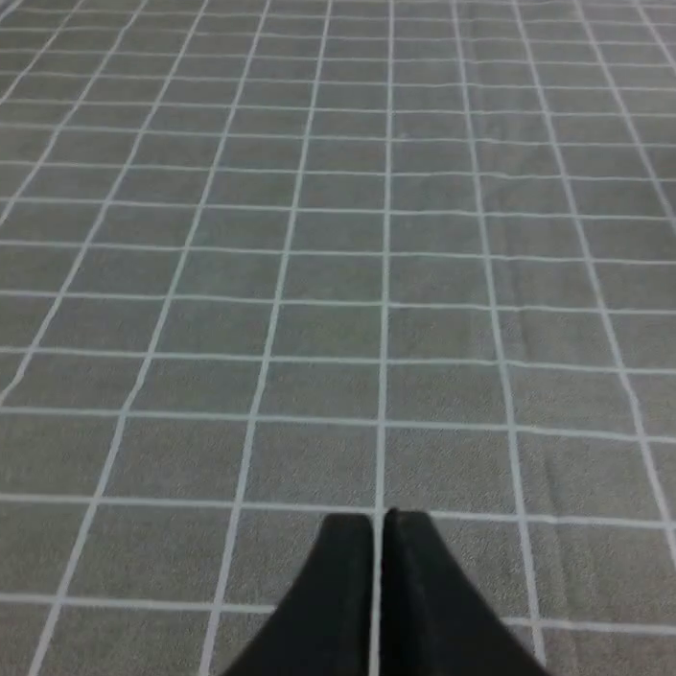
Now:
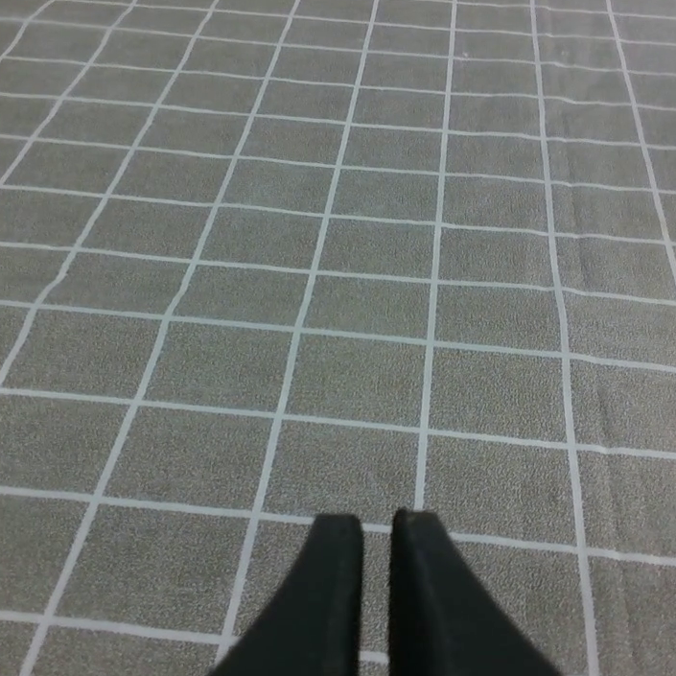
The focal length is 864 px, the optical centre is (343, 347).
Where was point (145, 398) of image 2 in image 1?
[104, 495]
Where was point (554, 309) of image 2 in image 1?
[499, 382]
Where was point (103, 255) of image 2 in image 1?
[59, 354]
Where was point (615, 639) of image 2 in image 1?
out of view
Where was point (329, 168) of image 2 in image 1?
[277, 254]
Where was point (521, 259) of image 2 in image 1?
[465, 334]
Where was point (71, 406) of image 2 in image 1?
[32, 508]
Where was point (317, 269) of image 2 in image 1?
[270, 356]
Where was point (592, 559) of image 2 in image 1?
[545, 630]
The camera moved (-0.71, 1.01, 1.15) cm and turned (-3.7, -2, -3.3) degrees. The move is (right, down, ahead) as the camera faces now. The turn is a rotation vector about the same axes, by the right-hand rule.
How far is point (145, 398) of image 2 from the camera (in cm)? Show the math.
In image 1: (104, 495)
Lens distortion: small
Without the rotation = (104, 495) rotated by (3.7, 2, 3.3) degrees = (132, 424)
Shift in y = 424 - 398 = 26 px
Pixels from centre = 424 - 347 = 77 px
Depth = (focal length × move down - pixels from centre × move ahead) / shift = (864 × 1.01 - 77 × 1.15) / 26 = (872.64 - 88.55) / 26 = 784.09 / 26 = 30.2 cm
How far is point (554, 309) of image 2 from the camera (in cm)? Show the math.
In image 1: (499, 382)
Lens distortion: small
Without the rotation = (499, 382) rotated by (3.7, 2, 3.3) degrees = (530, 336)
Shift in y = 336 - 309 = 27 px
Pixels from centre = 336 - 347 = -11 px
Depth = (focal length × move down - pixels from centre × move ahead) / shift = (864 × 1.01 - (-11) × 1.15) / 27 = (872.64 - (-12.65)) / 27 = 885.29 / 27 = 32.8 cm
